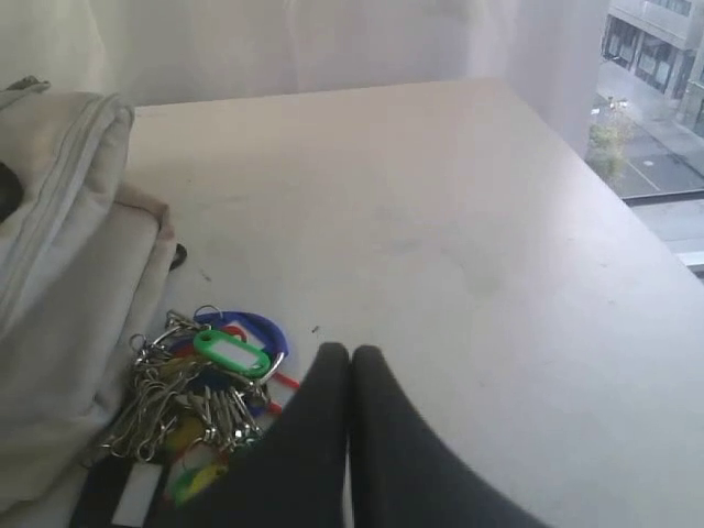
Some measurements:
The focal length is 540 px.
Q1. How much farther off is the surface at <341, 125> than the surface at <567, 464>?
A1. 341 millimeters.

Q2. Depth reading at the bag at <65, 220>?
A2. 254 millimeters.

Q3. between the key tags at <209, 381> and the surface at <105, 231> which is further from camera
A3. The surface at <105, 231>.

